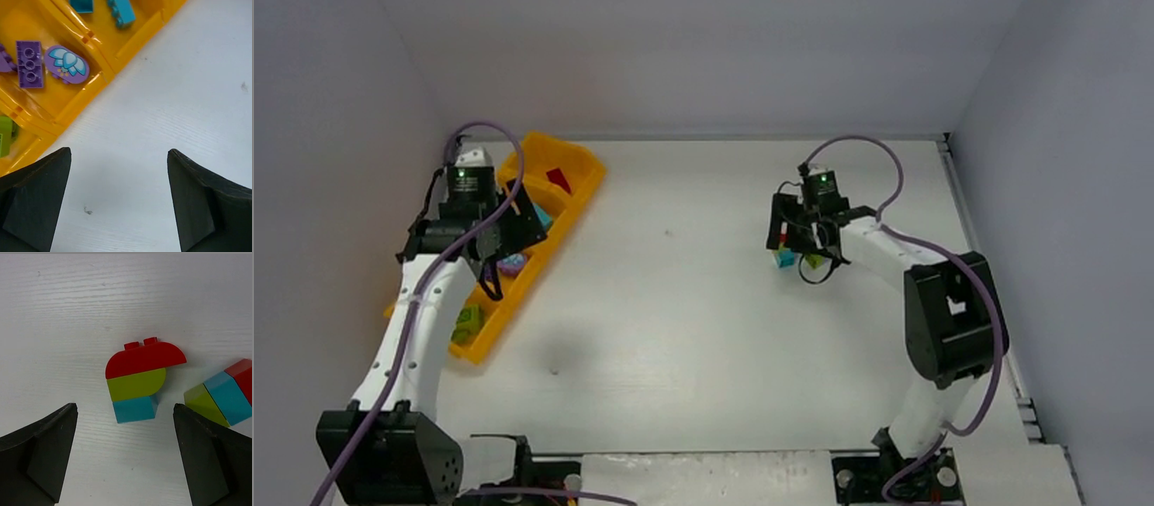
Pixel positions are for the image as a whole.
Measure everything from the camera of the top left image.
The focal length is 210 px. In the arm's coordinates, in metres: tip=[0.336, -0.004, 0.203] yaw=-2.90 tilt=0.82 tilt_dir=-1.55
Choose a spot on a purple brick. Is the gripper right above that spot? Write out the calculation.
Purple brick: at (29, 63)
Going straight down, the gripper lands at: (95, 129)
Gap right in the picture ~ -0.093 m
Gap up in the picture ~ 0.095 m
Picture right, in the arm's axes = (cos(yaw), sin(yaw)) = (cos(-2.90), sin(-2.90)) = (-0.971, -0.239)
Picture up, in the arm's axes = (-sin(yaw), cos(yaw)) = (0.239, -0.971)
Move = gap right * picture right + gap up * picture up = -0.093 * (-0.971, -0.239) + 0.095 * (0.239, -0.971) = (0.113, -0.070) m
Goal = tip + move = (0.336, -0.004) + (0.113, -0.070) = (0.449, -0.074) m
Length of the move = sqrt(0.113**2 + (-0.070)**2) = 0.133 m
Lined up (within 0.02 m)? 0.133 >= 0.02, so no
